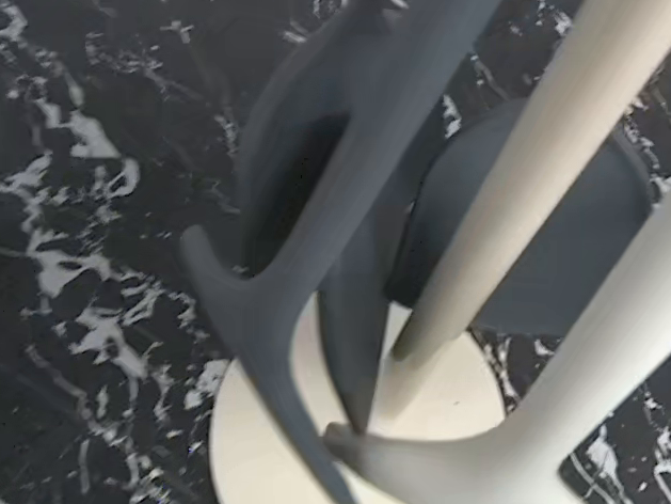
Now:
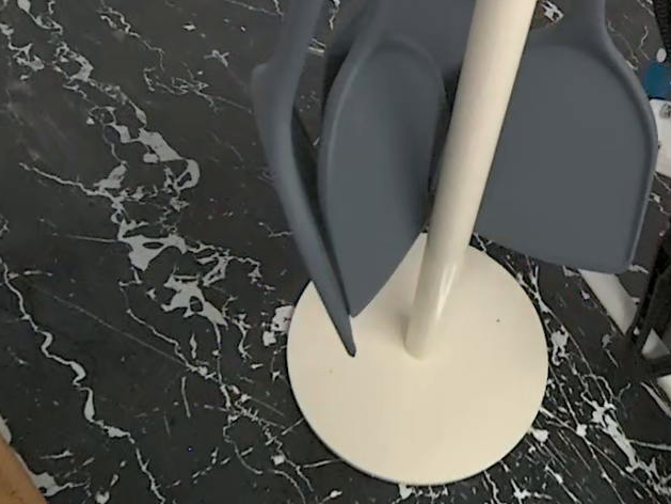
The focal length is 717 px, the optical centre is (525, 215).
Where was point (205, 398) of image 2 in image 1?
[108, 470]
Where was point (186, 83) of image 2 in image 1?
[136, 59]
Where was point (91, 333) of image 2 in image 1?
out of view
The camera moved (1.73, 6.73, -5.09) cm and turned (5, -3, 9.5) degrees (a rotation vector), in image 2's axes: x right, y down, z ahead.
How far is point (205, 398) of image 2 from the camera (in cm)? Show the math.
In image 1: (108, 470)
Lens distortion: small, but non-square pixels can throw off triangulation
Depth by eye ≈ 34.2 cm
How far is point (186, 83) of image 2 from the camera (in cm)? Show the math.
In image 1: (136, 59)
Lens distortion: small, but non-square pixels can throw off triangulation
Depth by eye ≈ 45.2 cm
